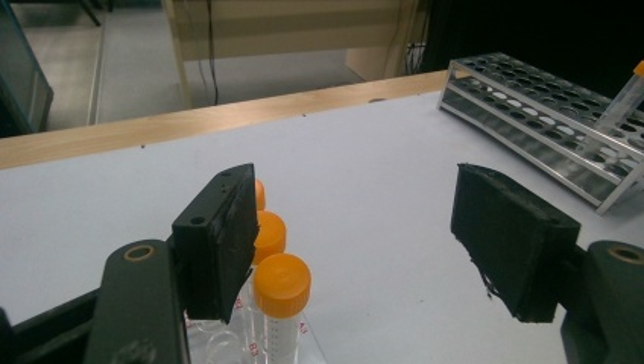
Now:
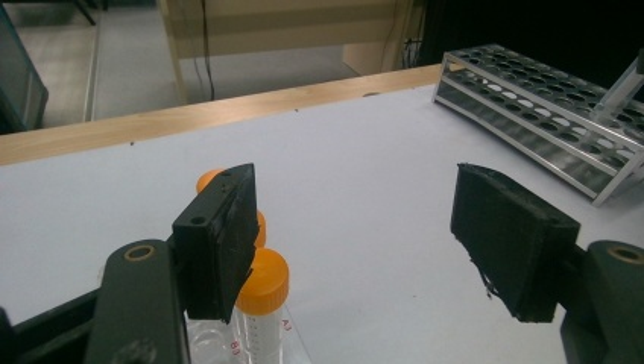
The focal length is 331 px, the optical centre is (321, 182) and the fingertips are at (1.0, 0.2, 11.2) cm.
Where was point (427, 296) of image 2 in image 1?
[434, 300]
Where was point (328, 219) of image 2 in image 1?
[338, 223]
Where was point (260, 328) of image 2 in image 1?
[280, 330]
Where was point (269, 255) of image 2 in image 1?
[290, 260]
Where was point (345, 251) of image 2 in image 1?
[355, 255]
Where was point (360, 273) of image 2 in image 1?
[370, 277]
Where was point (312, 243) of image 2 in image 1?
[322, 247]
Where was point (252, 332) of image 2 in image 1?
[273, 335]
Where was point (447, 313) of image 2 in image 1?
[453, 316]
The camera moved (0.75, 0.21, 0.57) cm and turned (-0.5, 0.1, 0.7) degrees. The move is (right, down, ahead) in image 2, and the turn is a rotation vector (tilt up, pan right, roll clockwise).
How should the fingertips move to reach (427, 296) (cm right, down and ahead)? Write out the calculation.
Match in image 1: (434, 300)
Lens distortion: small
Without the rotation = (434, 300) rotated by (0.5, -0.1, -0.7) degrees = (434, 295)
Parallax in x = 434 − 427 = 7 px, too small to triangulate
Estimated depth ≈ 24.4 cm
Right of the camera = (x − centre x) × depth ÷ focal length = (427 − 321) × 24.4 ÷ 331 = 7.8 cm
Down from the camera = (y − centre y) × depth ÷ focal length = (296 − 182) × 24.4 ÷ 331 = 8.4 cm
From the fingertips = (right, down, depth) − fingertips = (7.8, 8.4, 24.4) − (1.0, 0.2, 11.2) = (6.8, 8.2, 13.2) cm
Between the fingers? no
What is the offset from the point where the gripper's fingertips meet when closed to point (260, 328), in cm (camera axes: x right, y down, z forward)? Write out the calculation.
Match in image 1: (280, 330)
Lens distortion: small
Without the rotation = (280, 330) rotated by (0.5, -0.1, -0.7) degrees = (281, 327)
Parallax in x = 281 − 260 = 21 px
Pixels from centre = 281 − 321 = -40 px
Depth = (focal length × move right − pixels from centre × move ahead) ÷ parallax = (331 × 0.75 − (-40) × 0.57) ÷ 21 = (248.25 − (-22.8)) ÷ 21 = 271.05 ÷ 21 = 12.9 cm
Right of the camera = (x − centre x) × depth ÷ focal length = (260 − 321) × 12.9 ÷ 331 = -2.4 cm
Down from the camera = (y − centre y) × depth ÷ focal length = (328 − 182) × 12.9 ÷ 331 = 5.7 cm
From the fingertips = (right, down, depth) − fingertips = (-2.4, 5.7, 12.9) − (1.0, 0.2, 11.2) = (-3.4, 5.5, 1.7) cm
Between the fingers? no
